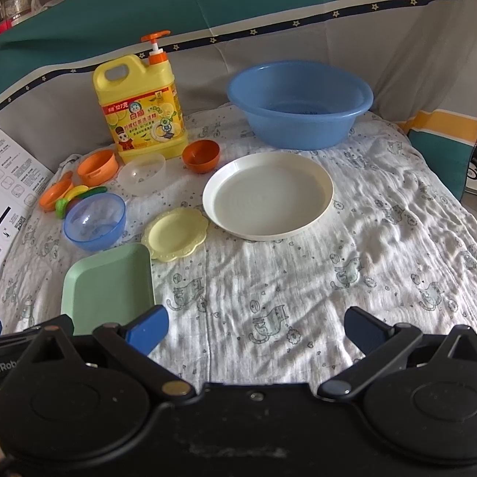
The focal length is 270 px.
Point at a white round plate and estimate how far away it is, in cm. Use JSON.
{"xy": [269, 196], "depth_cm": 40.1}
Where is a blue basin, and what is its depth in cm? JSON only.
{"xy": [300, 105], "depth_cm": 56.8}
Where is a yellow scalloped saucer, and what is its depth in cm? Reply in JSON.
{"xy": [176, 234], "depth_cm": 37.4}
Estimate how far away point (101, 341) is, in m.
0.072
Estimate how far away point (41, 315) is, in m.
0.301
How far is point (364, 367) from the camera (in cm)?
6.3
